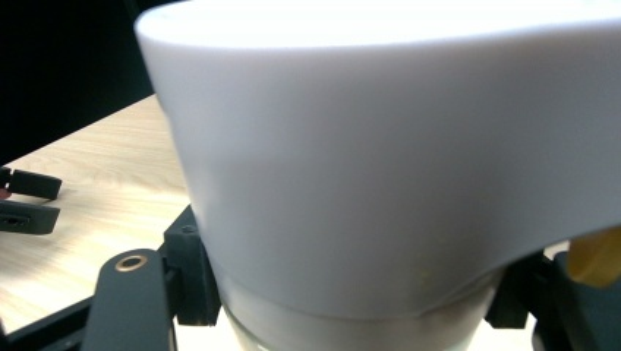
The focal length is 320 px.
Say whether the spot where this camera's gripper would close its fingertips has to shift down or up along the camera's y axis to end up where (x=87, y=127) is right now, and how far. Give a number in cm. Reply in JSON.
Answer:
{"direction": "up", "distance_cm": 8.6}

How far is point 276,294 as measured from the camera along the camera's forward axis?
0.195 ft

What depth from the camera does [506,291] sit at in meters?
0.07

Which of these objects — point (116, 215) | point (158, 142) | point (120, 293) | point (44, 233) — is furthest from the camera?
point (158, 142)

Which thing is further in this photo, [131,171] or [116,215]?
[131,171]

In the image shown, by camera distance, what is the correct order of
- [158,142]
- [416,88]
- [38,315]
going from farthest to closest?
[158,142], [38,315], [416,88]

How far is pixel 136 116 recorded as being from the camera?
0.55m

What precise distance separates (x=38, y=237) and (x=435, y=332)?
1.160 ft

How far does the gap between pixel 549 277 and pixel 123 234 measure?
299mm

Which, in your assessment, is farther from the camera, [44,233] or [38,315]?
[44,233]

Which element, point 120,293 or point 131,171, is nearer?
point 120,293

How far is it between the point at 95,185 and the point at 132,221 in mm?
110

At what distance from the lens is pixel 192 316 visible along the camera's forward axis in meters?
0.08

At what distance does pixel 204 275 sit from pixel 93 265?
0.23 metres

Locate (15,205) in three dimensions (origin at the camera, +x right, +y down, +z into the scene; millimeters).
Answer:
(-228, 23, 244)

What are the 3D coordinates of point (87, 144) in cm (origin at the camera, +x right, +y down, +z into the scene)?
(-33.0, -4.6, 46.8)

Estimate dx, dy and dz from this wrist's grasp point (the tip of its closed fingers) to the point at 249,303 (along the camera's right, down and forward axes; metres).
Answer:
(-0.021, 0.020, -0.046)

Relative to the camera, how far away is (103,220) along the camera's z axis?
0.30m

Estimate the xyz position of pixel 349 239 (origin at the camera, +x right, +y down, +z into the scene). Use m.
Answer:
(0.006, 0.010, 0.048)

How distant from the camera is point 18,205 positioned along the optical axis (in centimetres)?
24.6

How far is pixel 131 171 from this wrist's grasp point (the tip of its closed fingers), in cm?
34.1

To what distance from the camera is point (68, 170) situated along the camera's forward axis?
1.305 ft

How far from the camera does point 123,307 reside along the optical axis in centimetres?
5.6

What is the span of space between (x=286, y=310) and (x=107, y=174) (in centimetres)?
39.2

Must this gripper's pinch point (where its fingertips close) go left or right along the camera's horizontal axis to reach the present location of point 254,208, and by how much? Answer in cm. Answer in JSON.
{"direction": "left", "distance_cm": 1.8}

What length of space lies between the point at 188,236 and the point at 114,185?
0.34 metres

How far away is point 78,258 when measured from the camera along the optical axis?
257mm
